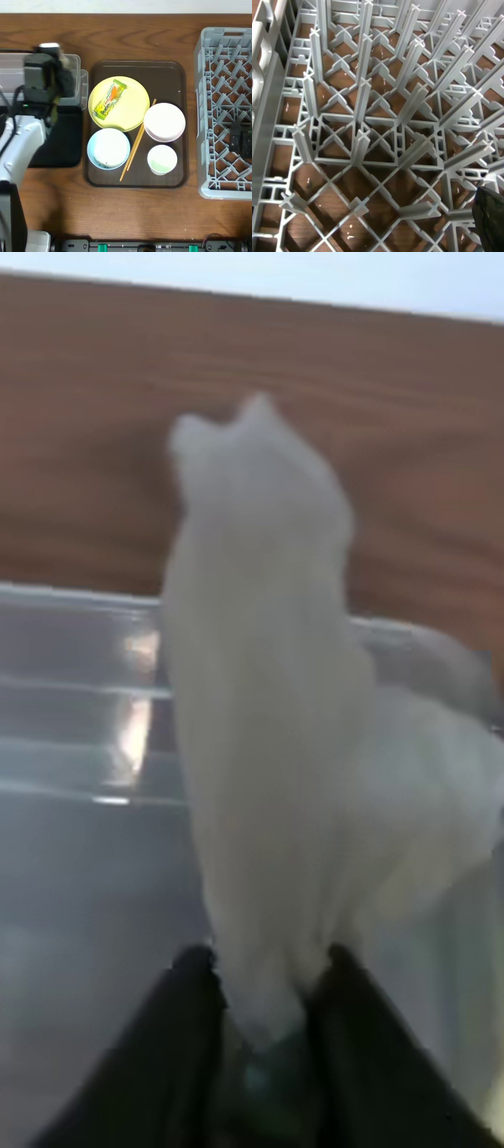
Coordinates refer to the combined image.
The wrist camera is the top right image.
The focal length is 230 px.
How far do I shift left or right to line up with the grey rack located at (365, 105)? A rough figure will do.
1 cm to the right.
Along the approach axis only, how far from the fingertips to the grey rack located at (365, 105)? A rough figure will do.
15 cm.
